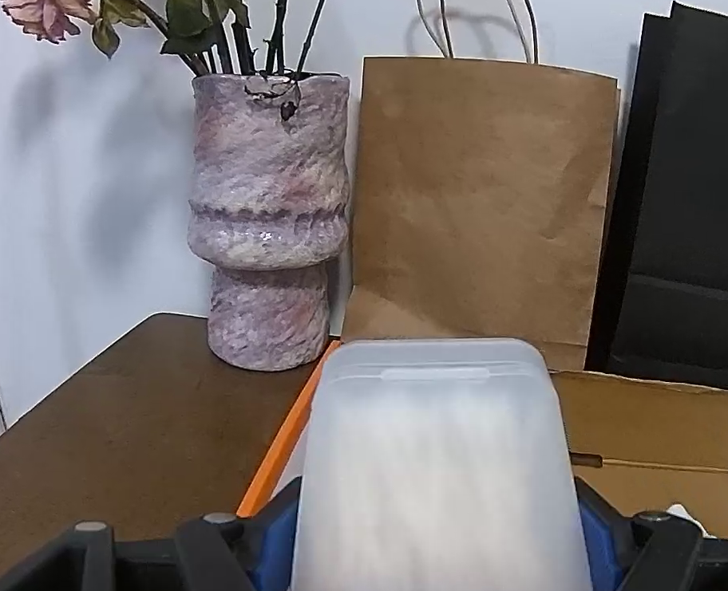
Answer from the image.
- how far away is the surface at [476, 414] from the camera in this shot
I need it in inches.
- approximately 5.1 in
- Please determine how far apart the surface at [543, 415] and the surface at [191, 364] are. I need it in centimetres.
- approximately 42.3 cm
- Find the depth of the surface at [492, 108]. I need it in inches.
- approximately 17.3 in
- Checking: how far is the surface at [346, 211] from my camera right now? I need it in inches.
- approximately 19.9 in
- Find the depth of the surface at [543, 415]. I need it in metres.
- approximately 0.129 m
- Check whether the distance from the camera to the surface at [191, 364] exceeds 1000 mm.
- no
